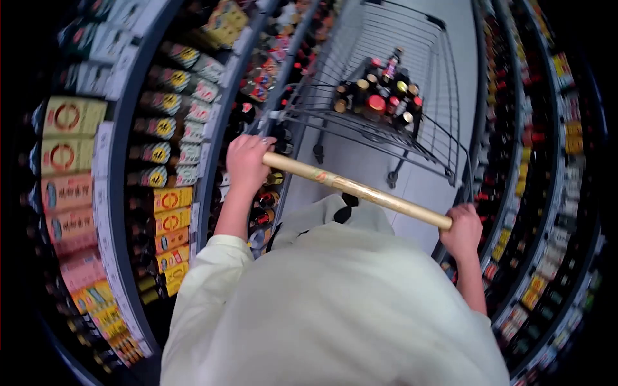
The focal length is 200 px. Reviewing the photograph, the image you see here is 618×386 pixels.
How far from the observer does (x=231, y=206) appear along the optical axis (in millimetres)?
342

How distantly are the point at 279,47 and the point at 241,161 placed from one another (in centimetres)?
66.2

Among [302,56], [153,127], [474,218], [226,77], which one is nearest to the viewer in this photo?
[474,218]

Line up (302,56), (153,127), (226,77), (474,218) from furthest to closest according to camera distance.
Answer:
(302,56) > (226,77) > (153,127) > (474,218)

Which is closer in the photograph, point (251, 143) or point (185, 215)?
point (251, 143)

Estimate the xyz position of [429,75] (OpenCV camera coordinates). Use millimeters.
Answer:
(519, -516, 665)

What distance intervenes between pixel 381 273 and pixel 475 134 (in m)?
1.494

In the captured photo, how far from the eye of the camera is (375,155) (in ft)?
4.056

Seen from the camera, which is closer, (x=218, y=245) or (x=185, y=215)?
(x=218, y=245)

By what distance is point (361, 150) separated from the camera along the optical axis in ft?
4.094

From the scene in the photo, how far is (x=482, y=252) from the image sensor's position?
0.709m

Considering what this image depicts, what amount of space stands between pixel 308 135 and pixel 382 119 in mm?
558

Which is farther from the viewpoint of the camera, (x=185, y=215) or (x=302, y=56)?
(x=302, y=56)

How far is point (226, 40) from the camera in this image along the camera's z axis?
0.422 meters

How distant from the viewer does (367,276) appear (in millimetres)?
169

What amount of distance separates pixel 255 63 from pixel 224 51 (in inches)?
7.30

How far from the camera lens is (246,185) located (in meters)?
0.343

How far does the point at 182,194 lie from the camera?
0.477m

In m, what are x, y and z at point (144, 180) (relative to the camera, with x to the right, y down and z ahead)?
(-0.399, -0.023, 0.334)

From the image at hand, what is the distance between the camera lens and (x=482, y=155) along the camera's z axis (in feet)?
3.025

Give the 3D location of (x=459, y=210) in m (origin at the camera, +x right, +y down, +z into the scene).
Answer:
(0.295, 0.041, 0.318)

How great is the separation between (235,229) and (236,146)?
156 mm

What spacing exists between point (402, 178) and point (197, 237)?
1.129 m
